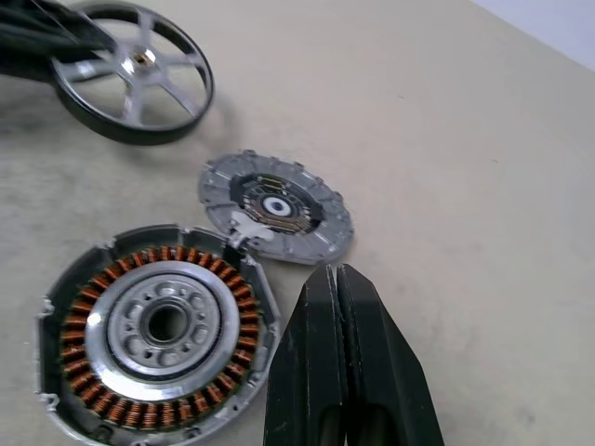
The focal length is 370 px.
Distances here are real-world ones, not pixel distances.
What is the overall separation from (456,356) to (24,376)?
170mm

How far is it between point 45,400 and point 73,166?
0.374ft

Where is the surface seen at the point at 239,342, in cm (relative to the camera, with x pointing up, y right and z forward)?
(-4.3, -1.9, 13.3)

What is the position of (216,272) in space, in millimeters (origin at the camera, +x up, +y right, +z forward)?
(-20, -31, 149)

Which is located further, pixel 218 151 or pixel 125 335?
pixel 218 151

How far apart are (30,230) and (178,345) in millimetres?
88

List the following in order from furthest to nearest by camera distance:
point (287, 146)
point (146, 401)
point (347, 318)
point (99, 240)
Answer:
1. point (287, 146)
2. point (99, 240)
3. point (146, 401)
4. point (347, 318)

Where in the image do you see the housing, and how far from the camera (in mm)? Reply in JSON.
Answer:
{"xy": [159, 325], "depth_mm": 134}

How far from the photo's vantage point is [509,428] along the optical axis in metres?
0.148

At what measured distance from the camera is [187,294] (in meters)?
0.138

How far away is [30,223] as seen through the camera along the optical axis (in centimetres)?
15.8

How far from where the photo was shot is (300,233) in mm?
177

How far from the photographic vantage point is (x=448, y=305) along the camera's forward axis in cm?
18.1

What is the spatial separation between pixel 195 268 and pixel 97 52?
0.394 feet

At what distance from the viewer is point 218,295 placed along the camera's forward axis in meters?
0.141

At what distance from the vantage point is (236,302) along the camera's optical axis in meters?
0.142

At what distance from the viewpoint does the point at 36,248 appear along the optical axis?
152 millimetres

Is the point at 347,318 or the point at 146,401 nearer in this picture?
the point at 347,318
